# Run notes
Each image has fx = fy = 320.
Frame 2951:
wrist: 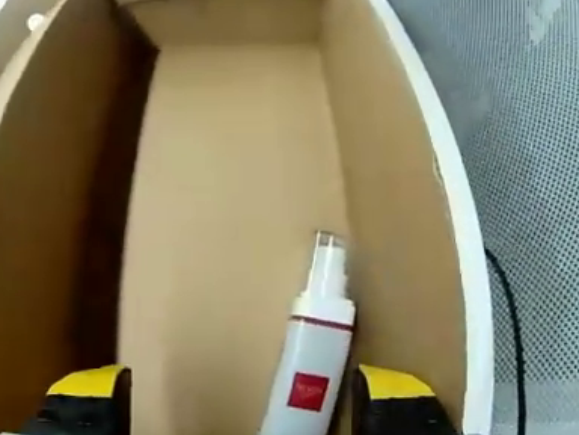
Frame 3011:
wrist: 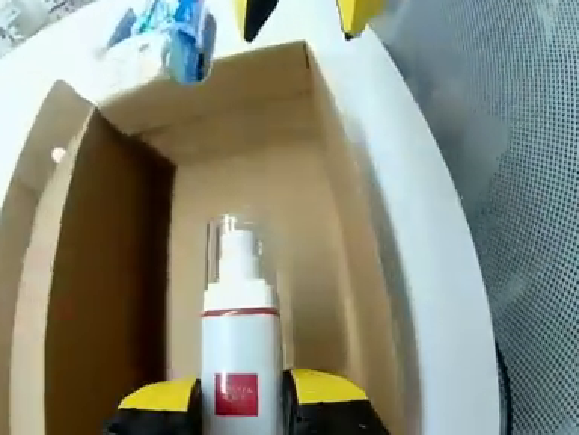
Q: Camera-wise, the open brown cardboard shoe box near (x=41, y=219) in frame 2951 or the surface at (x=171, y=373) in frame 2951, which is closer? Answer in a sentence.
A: Between the open brown cardboard shoe box near (x=41, y=219) in frame 2951 and the surface at (x=171, y=373) in frame 2951, the one that comes first in depth is the open brown cardboard shoe box near (x=41, y=219) in frame 2951.
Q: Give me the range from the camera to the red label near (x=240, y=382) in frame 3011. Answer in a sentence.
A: Looking through the camera, the red label near (x=240, y=382) in frame 3011 is about 0.095 meters away.
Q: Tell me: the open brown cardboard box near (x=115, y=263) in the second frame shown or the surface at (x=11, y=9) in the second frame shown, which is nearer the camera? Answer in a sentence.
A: Between the open brown cardboard box near (x=115, y=263) in the second frame shown and the surface at (x=11, y=9) in the second frame shown, the one that comes first in depth is the open brown cardboard box near (x=115, y=263) in the second frame shown.
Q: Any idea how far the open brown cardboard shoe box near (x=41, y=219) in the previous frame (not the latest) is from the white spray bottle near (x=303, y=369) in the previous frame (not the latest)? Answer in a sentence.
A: A straight line from the open brown cardboard shoe box near (x=41, y=219) in the previous frame (not the latest) to the white spray bottle near (x=303, y=369) in the previous frame (not the latest) would be 0.131 meters long.
